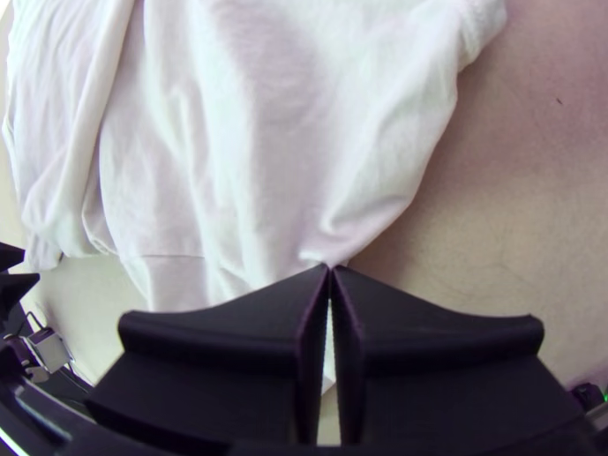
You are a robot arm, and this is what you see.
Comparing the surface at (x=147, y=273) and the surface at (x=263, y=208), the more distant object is the surface at (x=147, y=273).
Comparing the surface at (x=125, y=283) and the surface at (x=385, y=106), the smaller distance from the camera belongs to the surface at (x=385, y=106).
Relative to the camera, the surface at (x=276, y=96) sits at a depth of 11.3 cm.
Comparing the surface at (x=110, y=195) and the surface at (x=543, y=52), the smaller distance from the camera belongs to the surface at (x=543, y=52).
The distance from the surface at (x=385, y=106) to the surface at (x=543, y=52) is 7.9 cm.
